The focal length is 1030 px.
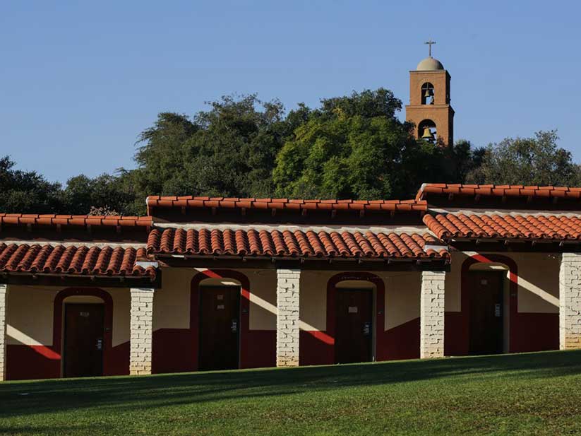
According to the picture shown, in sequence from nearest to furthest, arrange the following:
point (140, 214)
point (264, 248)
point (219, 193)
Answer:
1. point (264, 248)
2. point (140, 214)
3. point (219, 193)

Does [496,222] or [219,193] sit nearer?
[496,222]

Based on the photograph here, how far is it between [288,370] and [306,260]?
3315 mm

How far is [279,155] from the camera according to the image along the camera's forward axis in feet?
242

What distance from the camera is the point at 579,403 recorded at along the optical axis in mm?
14181

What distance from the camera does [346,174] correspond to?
6995 cm

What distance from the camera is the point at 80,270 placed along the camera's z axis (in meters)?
23.1

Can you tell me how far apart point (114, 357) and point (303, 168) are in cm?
4904

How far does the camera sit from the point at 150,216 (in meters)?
25.3

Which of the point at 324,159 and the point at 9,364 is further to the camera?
the point at 324,159

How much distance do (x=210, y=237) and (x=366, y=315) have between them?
4243mm

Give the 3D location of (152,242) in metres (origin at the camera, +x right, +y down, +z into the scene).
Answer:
(-3.16, 0.55, 23.74)

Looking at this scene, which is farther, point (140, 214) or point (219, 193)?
point (219, 193)

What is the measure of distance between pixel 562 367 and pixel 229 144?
2395 inches

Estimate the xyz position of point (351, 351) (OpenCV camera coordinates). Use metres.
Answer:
(1.48, 3.22, 24.97)

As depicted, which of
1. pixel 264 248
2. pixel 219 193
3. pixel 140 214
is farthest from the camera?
pixel 219 193

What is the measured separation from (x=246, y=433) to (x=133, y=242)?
12.9m

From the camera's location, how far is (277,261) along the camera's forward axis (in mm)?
23609

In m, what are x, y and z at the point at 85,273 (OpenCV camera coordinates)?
(-4.58, 1.23, 23.05)

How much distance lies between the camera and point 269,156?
255 ft

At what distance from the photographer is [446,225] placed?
2445 cm

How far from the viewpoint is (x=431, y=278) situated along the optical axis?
23.8 metres

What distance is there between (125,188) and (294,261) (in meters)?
53.4
